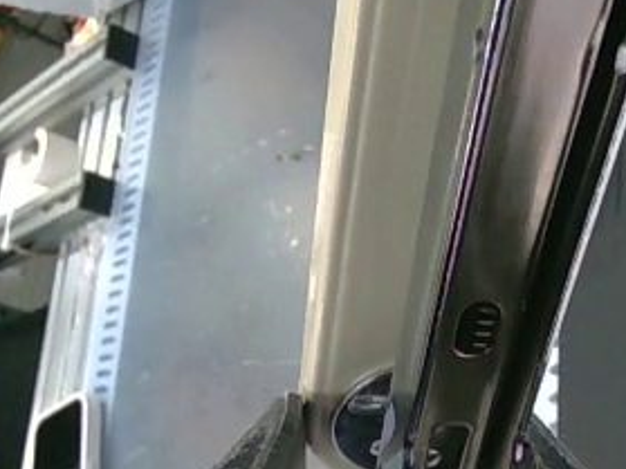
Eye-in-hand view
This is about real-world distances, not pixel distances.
how far point 443,369 from point 378,196
Around 23 millimeters, point to point.

What distance is point 221,61 from the camera at?
About 597 millimeters from the camera.

So how far away from us is point 546,124 in this picture?
Estimated at 82 millimeters.

How far apart are point 546,124 and point 153,400 in real space, point to point?
Around 491 millimeters, point to point.

How much farther than point 499,153 is point 378,196 from the camera?
It's 24 millimeters farther away.

Distance from point 221,61 to point 10,59?
~3475 millimeters

Guess how far point 153,400 is from the lens.
The depth is 545 millimeters.

Camera distance of point 10,59?
Roughly 3819 millimeters from the viewpoint.

